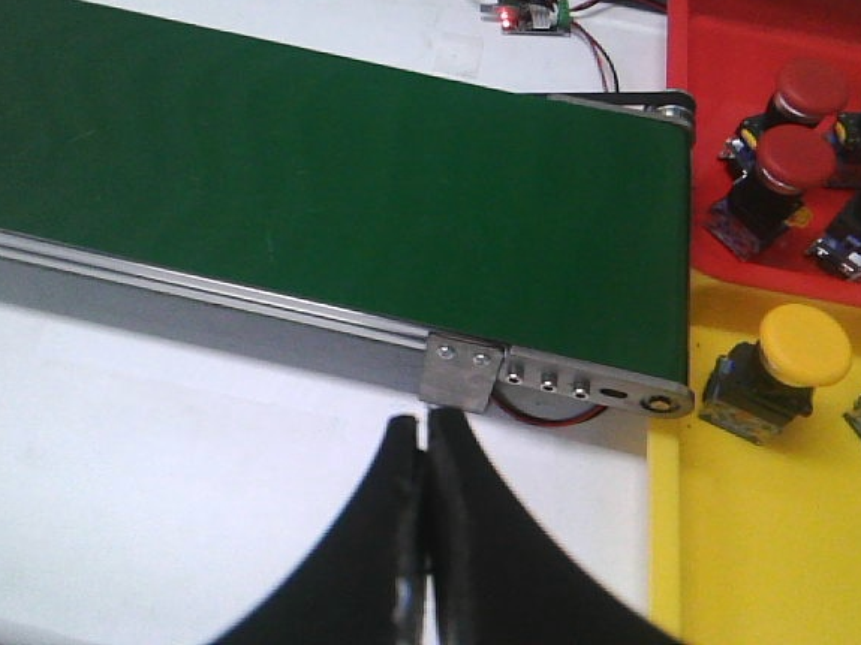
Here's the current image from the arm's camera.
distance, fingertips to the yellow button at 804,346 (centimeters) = 25
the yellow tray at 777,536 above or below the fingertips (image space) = below
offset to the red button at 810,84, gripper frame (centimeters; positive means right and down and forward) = +20, -2, +31
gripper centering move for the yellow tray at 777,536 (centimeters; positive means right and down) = +16, +16
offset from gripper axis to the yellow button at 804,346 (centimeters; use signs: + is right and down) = +16, +7
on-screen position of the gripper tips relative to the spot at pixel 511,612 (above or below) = above
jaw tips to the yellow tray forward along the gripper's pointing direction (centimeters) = 18
